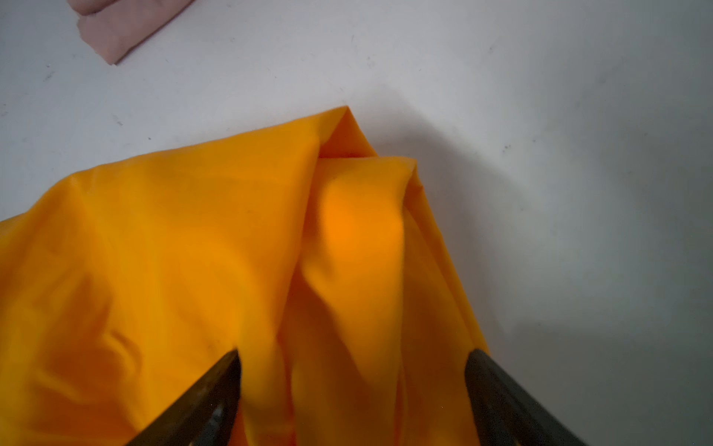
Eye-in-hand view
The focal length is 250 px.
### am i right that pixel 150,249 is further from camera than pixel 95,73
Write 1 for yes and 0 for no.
0

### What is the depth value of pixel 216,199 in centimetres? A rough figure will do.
about 9 centimetres

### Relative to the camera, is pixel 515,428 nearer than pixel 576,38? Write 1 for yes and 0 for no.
1

